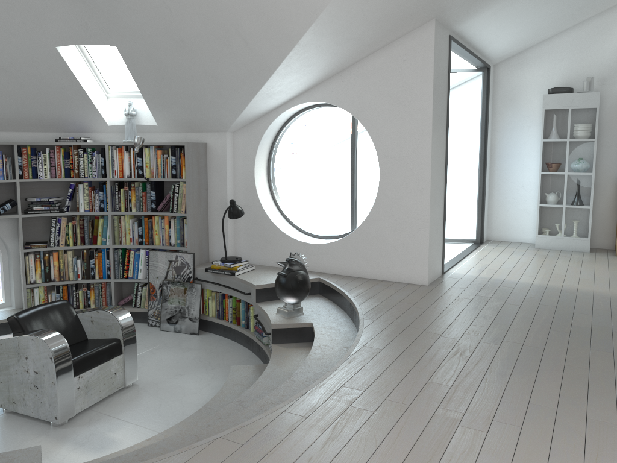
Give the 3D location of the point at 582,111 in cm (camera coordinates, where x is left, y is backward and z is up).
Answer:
(-1354, -2642, 512)

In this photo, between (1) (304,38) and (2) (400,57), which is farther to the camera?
(2) (400,57)

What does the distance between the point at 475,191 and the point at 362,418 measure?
27.4m

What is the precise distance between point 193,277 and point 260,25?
286cm

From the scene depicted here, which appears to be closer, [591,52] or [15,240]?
[15,240]

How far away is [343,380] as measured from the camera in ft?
9.79

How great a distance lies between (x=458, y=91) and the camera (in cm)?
2828

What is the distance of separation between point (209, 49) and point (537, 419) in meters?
3.71

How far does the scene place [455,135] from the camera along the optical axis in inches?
1122

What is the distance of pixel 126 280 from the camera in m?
6.08

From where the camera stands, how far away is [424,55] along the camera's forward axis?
16.0ft

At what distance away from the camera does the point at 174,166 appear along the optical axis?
230 inches

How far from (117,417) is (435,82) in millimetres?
3887

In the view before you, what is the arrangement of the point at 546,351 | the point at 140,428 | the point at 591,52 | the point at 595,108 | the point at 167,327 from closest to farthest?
the point at 546,351
the point at 140,428
the point at 167,327
the point at 591,52
the point at 595,108

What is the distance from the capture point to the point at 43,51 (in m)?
4.97

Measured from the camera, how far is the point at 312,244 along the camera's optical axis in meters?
5.64

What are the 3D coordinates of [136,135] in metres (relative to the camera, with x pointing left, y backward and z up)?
(1.93, -5.99, 0.89)

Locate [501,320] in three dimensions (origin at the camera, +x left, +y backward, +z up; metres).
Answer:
(-1.46, -4.04, -0.79)

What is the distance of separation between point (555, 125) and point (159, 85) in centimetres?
2570

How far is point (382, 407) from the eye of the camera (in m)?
2.66

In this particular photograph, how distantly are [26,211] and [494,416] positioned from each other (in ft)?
16.9

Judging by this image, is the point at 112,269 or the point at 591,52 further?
the point at 591,52

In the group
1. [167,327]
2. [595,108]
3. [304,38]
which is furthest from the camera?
[595,108]
